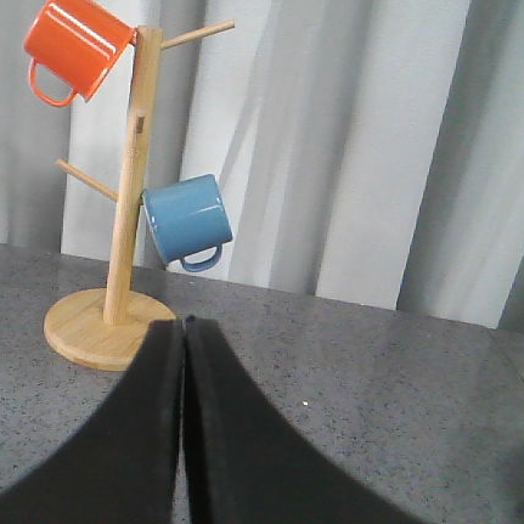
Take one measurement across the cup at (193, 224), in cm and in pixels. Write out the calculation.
True size ~ 6.8 cm
Edge pixels: (152, 235), (227, 216)
Apparent size = sqrt((227 - 152)**2 + (235 - 216)**2) = 77 px
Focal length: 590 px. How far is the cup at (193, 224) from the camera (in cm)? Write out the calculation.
Distance = focal length * true size / apparent size = 590 * 6.8 / 77 = 52.1 cm
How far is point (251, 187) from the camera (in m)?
0.672
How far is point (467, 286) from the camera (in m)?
0.691
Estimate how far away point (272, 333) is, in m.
0.623
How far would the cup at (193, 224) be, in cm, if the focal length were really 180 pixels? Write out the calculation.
Distance = focal length * true size / apparent size = 180 * 6.8 / 77 = 15.9 cm
